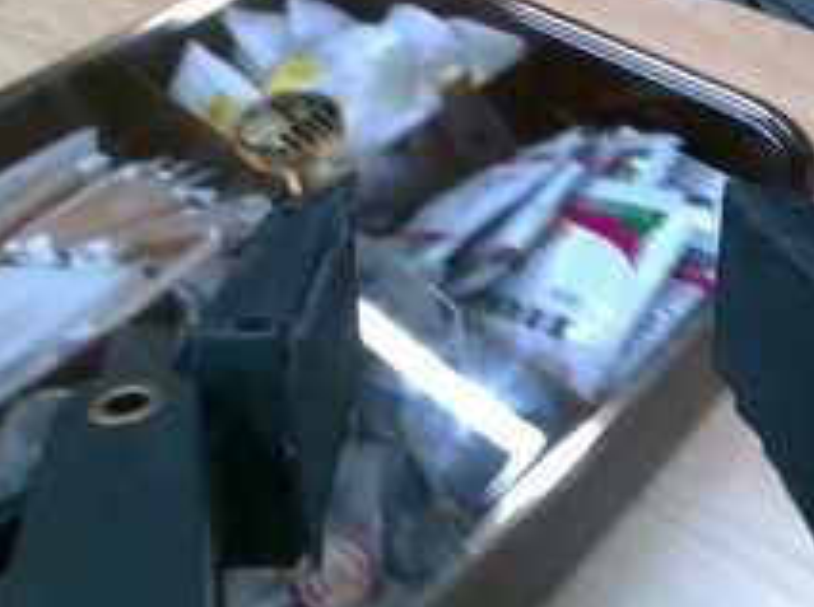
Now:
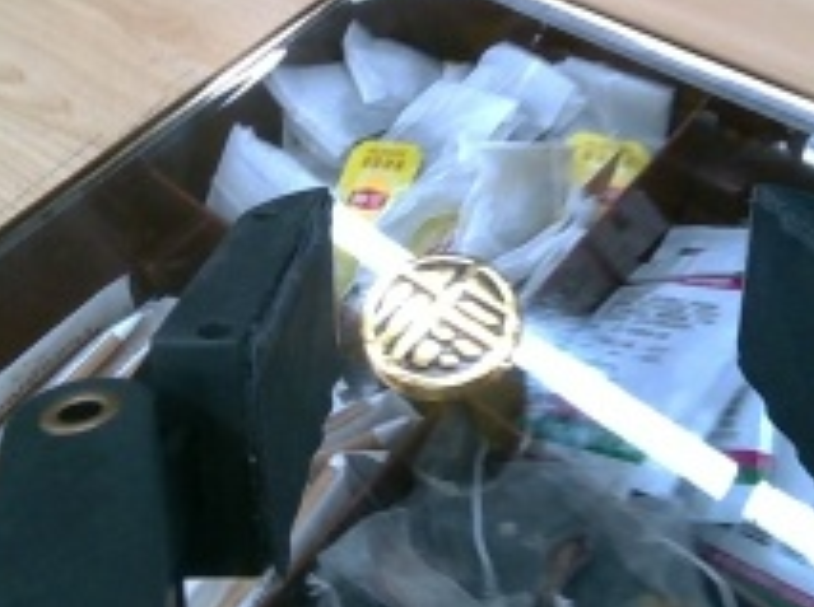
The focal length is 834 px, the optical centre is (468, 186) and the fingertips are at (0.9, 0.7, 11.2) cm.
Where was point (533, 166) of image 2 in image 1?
[403, 76]
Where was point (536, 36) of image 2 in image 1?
[434, 1]
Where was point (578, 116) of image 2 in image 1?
[453, 55]
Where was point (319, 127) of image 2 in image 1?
[257, 50]
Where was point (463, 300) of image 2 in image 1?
[310, 117]
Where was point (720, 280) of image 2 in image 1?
[531, 161]
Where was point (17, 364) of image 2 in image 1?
[0, 180]
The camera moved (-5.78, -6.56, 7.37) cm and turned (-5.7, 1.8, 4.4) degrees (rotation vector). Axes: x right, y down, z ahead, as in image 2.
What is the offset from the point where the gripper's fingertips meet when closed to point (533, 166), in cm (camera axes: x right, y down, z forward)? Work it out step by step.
Same point in image 1: (403, 76)
Lens distortion: small
With the camera's turn undone = (403, 76) rotated by (5.7, -1.8, -4.4) degrees = (363, -4)
Disparity in x = 363 − 533 = -170 px
Pixels from centre = 363 − 468 = -105 px
Depth = (focal length × move right − pixels from centre × move ahead) / disparity = (834 × (-5.78) − (-105) × 7.37) / (-170) = (-4820.52 − (-773.85)) / (-170) = -4046.67 / (-170) = 23.8 cm
Right of the camera = (x − centre x) × depth / focal length = (533 − 468) × 23.8 / 834 = 1.9 cm
Down from the camera = (y − centre y) × depth / focal length = (166 − 186) × 23.8 / 834 = -0.6 cm
Offset = (right, down, depth) − fingertips = (1.9, -0.6, 23.8) − (0.9, 0.7, 11.2) = (1.0, -1.3, 12.6) cm
If I closed now, would that point be between the fingertips? no
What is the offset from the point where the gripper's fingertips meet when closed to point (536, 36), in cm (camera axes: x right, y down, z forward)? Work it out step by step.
Same point in image 1: (434, 1)
Lens distortion: small
With the camera's turn undone = (434, 1) rotated by (5.7, -1.8, -4.4) degrees = (389, -84)
Disparity in x = 389 − 536 = -147 px
Pixels from centre = 389 − 468 = -79 px
Depth = (focal length × move right − pixels from centre × move ahead) / disparity = (834 × (-5.78) − (-79) × 7.37) / (-147) = (-4820.52 − (-582.23)) / (-147) = -4238.29 / (-147) = 28.8 cm
Right of the camera = (x − centre x) × depth / focal length = (536 − 468) × 28.8 / 834 = 2.3 cm
Down from the camera = (y − centre y) × depth / focal length = (36 − 186) × 28.8 / 834 = -5.2 cm
Offset = (right, down, depth) − fingertips = (2.3, -5.2, 28.8) − (0.9, 0.7, 11.2) = (1.4, -5.9, 17.6) cm
If I closed now, would that point be between the fingertips? no
